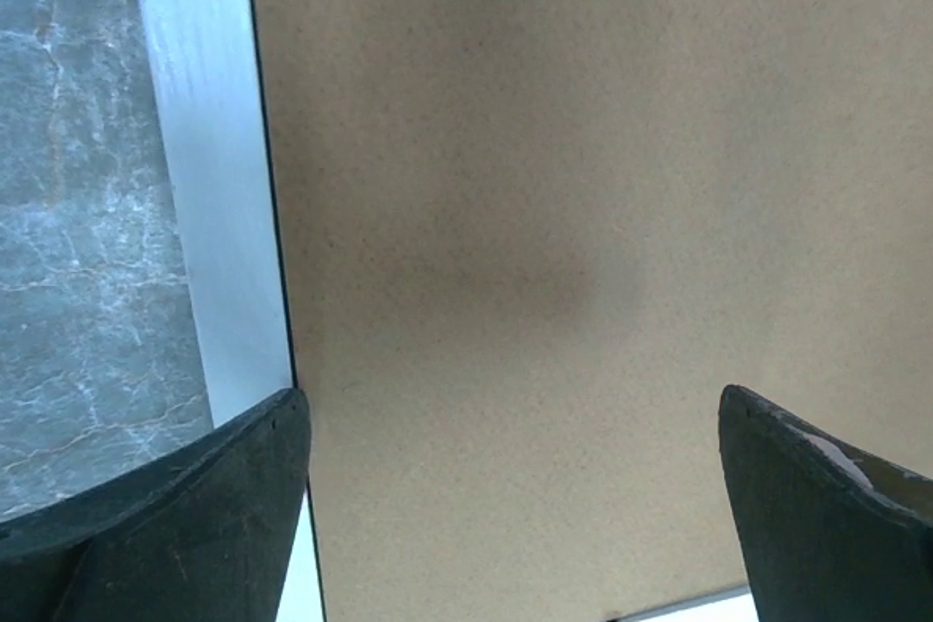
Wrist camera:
Operator: How far ahead of the fingertips, along the approach axis, is the thin brown backing board at [676, 168]? Answer in a sentence.
Robot: The along-axis distance from the fingertips to the thin brown backing board at [676, 168] works out to 56mm.
Operator: Is the gripper's aim off the thin brown backing board at [676, 168] by no more than 30mm?
Robot: No.
